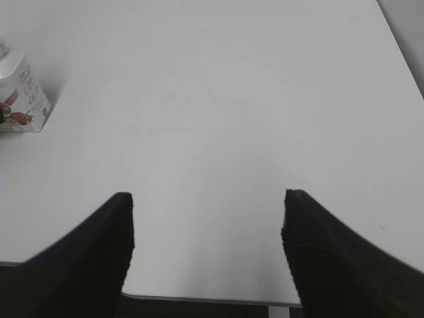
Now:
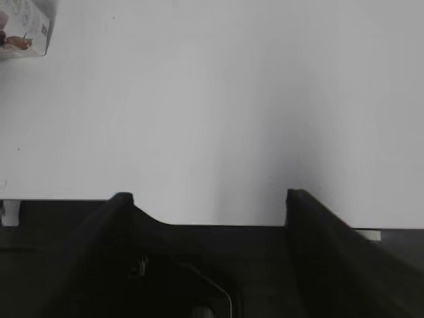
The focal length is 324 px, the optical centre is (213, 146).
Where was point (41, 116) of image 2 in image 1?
[23, 182]
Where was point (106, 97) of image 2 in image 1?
[88, 169]
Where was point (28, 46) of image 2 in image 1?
[28, 122]
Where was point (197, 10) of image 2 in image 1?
[178, 108]
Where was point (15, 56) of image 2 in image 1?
[13, 130]
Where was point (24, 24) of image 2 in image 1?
[29, 103]
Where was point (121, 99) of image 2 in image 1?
[102, 171]
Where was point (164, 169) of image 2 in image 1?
hidden
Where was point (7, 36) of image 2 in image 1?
[12, 112]
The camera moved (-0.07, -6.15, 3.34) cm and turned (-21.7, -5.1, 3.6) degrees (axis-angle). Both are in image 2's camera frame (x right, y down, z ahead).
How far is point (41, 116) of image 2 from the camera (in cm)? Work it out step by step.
Same point in image 1: (23, 182)
Lens distortion: small
Corrected for the turn = (23, 182) rotated by (21.7, 5.1, -3.6) degrees = (55, 69)
Shift in y = 69 - 116 = -47 px
Pixels from centre = 69 - 146 = -77 px
Depth = (focal length * move down - pixels from centre * move ahead) / shift = (324 * (-6.15) - (-77) * 3.34) / (-47) = (-1992.6 - (-257.18)) / (-47) = -1735.42 / (-47) = 36.9 cm
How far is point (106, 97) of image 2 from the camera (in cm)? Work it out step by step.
Same point in image 1: (88, 169)
Lens distortion: small
Corrected for the turn = (88, 169) rotated by (21.7, 5.1, -3.6) degrees = (114, 51)
Shift in y = 51 - 97 = -46 px
Pixels from centre = 51 - 146 = -95 px
Depth = (focal length * move down - pixels from centre * move ahead) / shift = (324 * (-6.15) - (-95) * 3.34) / (-46) = (-1992.6 - (-317.3)) / (-46) = -1675.3 / (-46) = 36.4 cm
